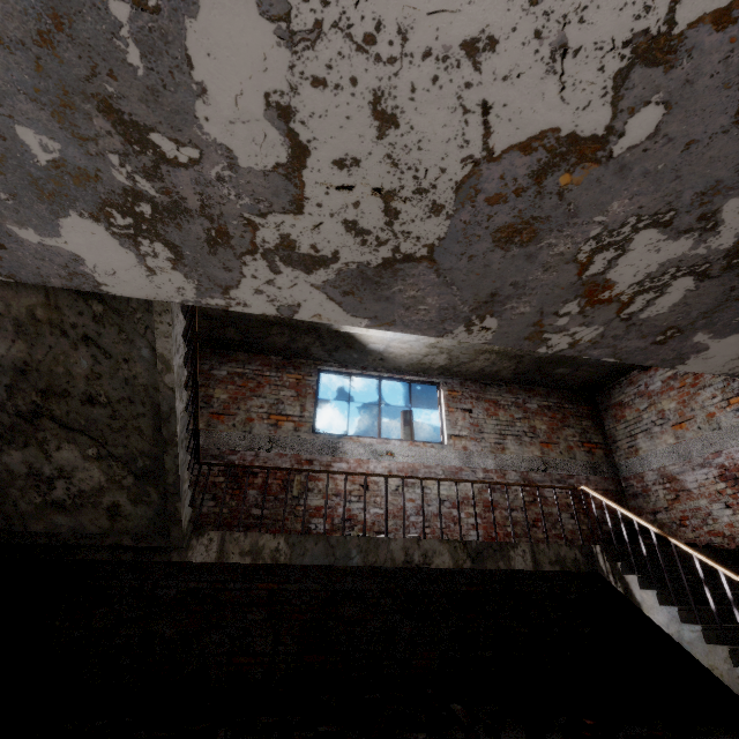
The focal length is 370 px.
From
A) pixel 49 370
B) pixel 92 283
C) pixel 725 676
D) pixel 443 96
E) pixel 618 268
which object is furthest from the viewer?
pixel 725 676

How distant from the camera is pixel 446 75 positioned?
4.97ft

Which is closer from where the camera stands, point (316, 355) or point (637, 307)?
point (637, 307)

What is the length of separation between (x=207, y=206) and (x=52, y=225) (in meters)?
1.00

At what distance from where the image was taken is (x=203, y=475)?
6.00 meters

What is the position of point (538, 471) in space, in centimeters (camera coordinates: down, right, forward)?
(200, 332, 724)

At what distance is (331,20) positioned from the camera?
4.49ft

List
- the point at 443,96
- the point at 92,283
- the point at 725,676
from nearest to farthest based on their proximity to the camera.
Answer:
the point at 443,96
the point at 92,283
the point at 725,676

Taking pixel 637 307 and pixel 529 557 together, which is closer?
pixel 637 307

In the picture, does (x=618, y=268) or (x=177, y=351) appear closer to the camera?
(x=618, y=268)

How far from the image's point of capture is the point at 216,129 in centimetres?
172

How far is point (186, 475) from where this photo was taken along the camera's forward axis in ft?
12.4

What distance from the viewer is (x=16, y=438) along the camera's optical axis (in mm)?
3297

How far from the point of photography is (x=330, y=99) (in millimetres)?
1601

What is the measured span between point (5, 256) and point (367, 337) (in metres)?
4.81

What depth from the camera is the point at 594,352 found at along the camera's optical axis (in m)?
3.36

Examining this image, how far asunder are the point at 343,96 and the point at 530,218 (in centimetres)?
120

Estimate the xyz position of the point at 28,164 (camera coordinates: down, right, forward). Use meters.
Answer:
(-1.05, -1.74, 1.88)

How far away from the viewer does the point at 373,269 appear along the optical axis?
8.18ft

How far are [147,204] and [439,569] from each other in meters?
6.26

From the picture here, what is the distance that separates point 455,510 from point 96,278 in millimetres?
6112

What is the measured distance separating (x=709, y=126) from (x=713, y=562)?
13.6 ft

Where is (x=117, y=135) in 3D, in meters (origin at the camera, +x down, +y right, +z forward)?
(-1.11, -1.19, 1.75)
